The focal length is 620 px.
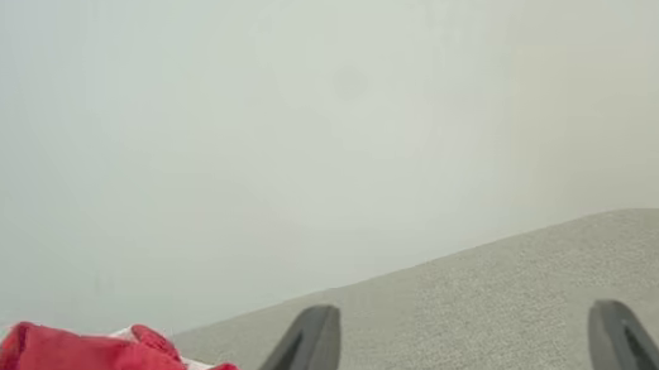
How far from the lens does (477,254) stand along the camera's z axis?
17.94 inches

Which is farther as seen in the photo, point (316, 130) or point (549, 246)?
point (316, 130)

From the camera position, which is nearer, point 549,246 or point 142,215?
point 549,246

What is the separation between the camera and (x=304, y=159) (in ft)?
2.04

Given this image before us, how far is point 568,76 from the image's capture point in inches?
23.73

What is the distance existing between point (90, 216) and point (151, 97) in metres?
0.12

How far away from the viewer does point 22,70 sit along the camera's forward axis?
0.59 m

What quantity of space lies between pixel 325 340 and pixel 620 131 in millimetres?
607

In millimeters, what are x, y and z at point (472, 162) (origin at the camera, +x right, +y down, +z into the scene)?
(143, -24, 624)

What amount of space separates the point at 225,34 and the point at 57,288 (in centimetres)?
28.6

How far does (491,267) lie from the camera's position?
42.8 centimetres

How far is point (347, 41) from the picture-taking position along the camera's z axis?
0.59m

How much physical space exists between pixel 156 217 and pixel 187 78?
0.13 m

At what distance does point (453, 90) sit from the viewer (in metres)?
0.60

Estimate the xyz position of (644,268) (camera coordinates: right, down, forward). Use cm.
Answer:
(19.9, 5.2, 36.4)

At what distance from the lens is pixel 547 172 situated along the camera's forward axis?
24.79 inches

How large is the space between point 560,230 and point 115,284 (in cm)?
42.4

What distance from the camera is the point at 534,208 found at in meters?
0.64

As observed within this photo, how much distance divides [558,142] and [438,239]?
161 millimetres

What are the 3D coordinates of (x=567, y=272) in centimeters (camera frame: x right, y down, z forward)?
(15.5, 5.7, 38.7)
